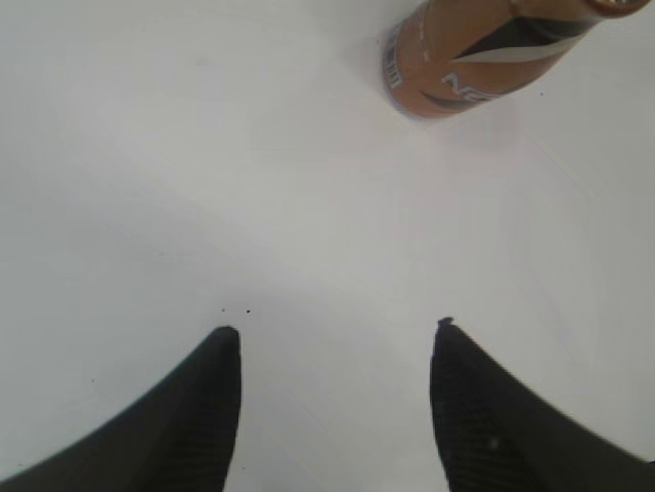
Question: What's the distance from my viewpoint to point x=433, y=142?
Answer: roughly 28.4 centimeters

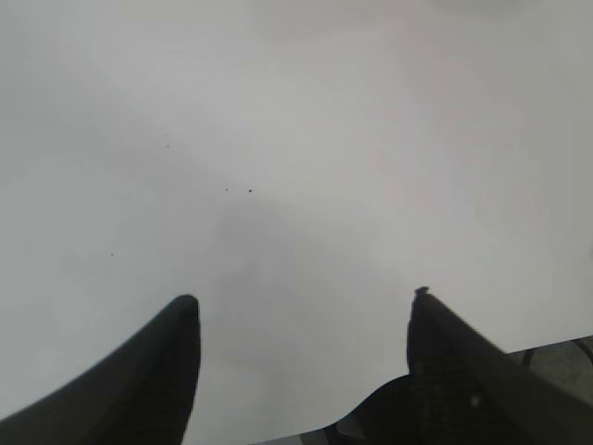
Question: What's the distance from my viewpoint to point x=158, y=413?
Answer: roughly 8.9 centimeters

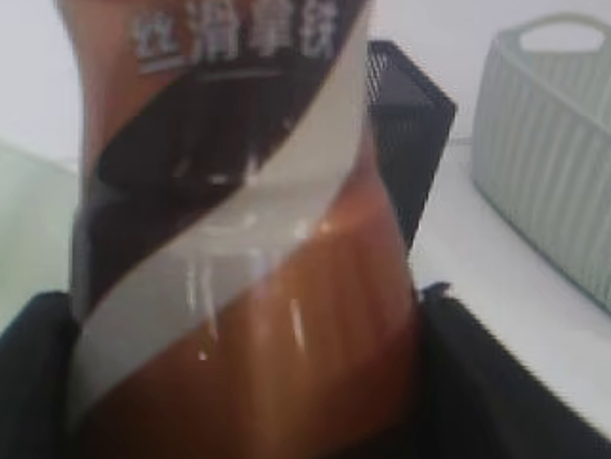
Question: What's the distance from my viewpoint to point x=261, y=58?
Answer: roughly 8.9 centimeters

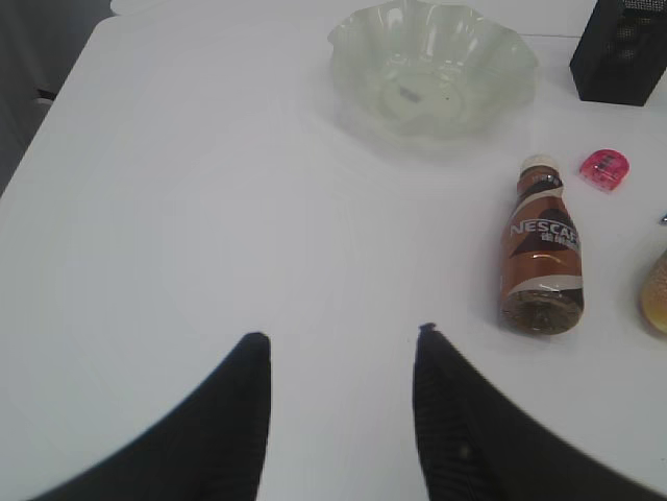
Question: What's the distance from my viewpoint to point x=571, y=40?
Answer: roughly 65.2 centimeters

